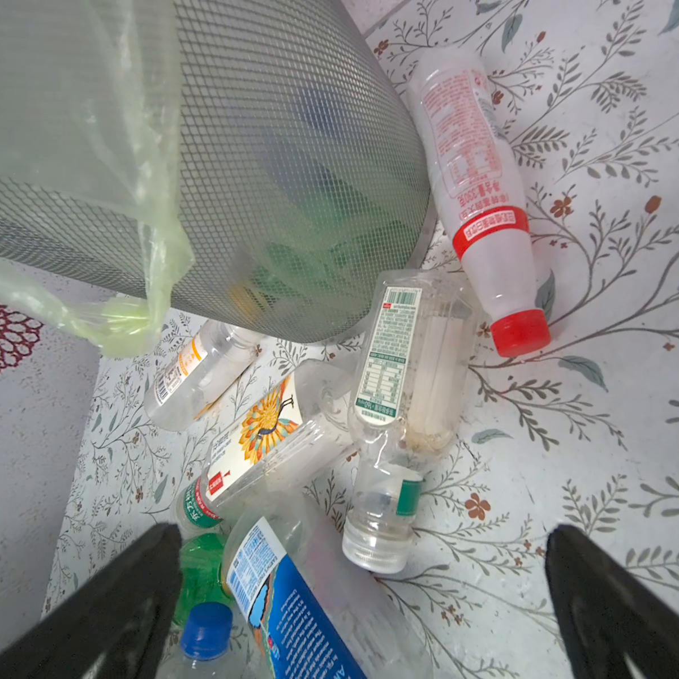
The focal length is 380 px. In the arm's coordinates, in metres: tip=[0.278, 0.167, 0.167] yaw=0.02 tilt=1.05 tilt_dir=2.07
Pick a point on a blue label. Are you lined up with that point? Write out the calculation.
Blue label: at (296, 635)
Spot straight below the gripper: (541, 524)
Gap right in the picture: about -0.112 m
Gap up in the picture: about -0.048 m
Picture right, in the arm's axes = (cos(yaw), sin(yaw)) = (cos(0.02), sin(0.02)) = (1.000, 0.020)
Picture up, in the arm's axes = (-sin(yaw), cos(yaw)) = (-0.020, 1.000)
Move = gap right * picture right + gap up * picture up = -0.112 * (1.000, 0.020) + (-0.048) * (-0.020, 1.000) = (-0.111, -0.050) m
Goal = tip + move = (0.278, 0.167) + (-0.111, -0.050) = (0.167, 0.117) m
Distance to move = sqrt((-0.111)^2 + (-0.050)^2) = 0.122 m
Lined up (within 0.02 m)? 0.122 >= 0.02, so no
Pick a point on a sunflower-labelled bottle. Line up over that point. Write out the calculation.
Sunflower-labelled bottle: at (288, 439)
Spot straight below the gripper: (541, 524)
Gap right in the picture: about -0.126 m
Gap up in the picture: about 0.047 m
Picture right, in the arm's axes = (cos(yaw), sin(yaw)) = (cos(0.02), sin(0.02)) = (1.000, 0.020)
Picture up, in the arm's axes = (-sin(yaw), cos(yaw)) = (-0.020, 1.000)
Move = gap right * picture right + gap up * picture up = -0.126 * (1.000, 0.020) + 0.047 * (-0.020, 1.000) = (-0.127, 0.044) m
Goal = tip + move = (0.278, 0.167) + (-0.127, 0.044) = (0.151, 0.211) m
Distance to move = sqrt((-0.127)^2 + 0.044^2) = 0.134 m
Lined up before moving (within 0.02 m)? 0.134 >= 0.02, so no
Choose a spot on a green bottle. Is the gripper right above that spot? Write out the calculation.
Green bottle: at (201, 553)
Spot straight below the gripper: (541, 524)
Gap right in the picture: about -0.245 m
Gap up in the picture: about -0.020 m
Picture right, in the arm's axes = (cos(yaw), sin(yaw)) = (cos(0.02), sin(0.02)) = (1.000, 0.020)
Picture up, in the arm's axes = (-sin(yaw), cos(yaw)) = (-0.020, 1.000)
Move = gap right * picture right + gap up * picture up = -0.245 * (1.000, 0.020) + (-0.020) * (-0.020, 1.000) = (-0.245, -0.025) m
Goal = tip + move = (0.278, 0.167) + (-0.245, -0.025) = (0.033, 0.142) m
Distance to move = sqrt((-0.245)^2 + (-0.025)^2) = 0.246 m
Lined up (within 0.02 m)? 0.246 >= 0.02, so no
